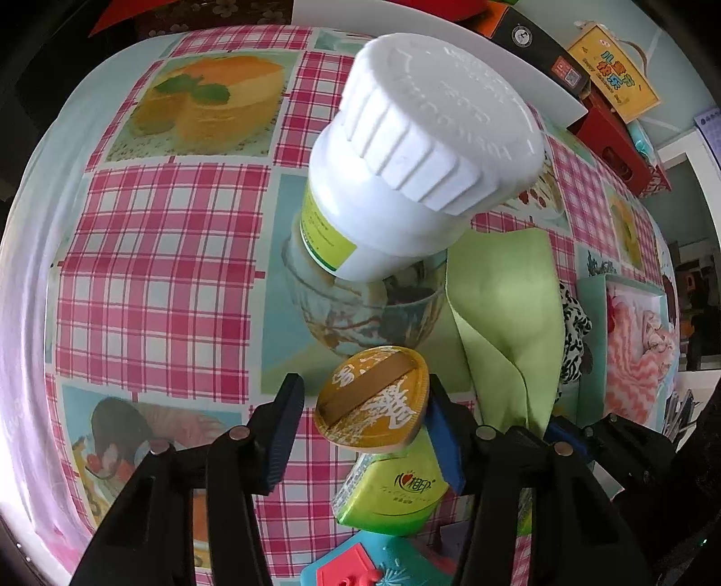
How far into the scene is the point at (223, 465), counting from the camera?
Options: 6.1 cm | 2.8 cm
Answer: 6.1 cm
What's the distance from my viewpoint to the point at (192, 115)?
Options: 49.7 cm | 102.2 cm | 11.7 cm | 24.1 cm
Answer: 11.7 cm
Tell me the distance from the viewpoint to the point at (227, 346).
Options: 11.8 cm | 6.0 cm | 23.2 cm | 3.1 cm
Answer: 11.8 cm
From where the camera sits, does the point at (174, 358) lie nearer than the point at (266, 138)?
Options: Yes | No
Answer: Yes
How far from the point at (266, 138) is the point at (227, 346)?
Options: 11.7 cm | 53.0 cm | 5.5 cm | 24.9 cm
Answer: 11.7 cm
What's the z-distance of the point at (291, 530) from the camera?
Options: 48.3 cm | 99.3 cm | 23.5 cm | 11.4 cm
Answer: 11.4 cm
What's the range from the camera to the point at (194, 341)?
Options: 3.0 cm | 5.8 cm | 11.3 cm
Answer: 11.3 cm
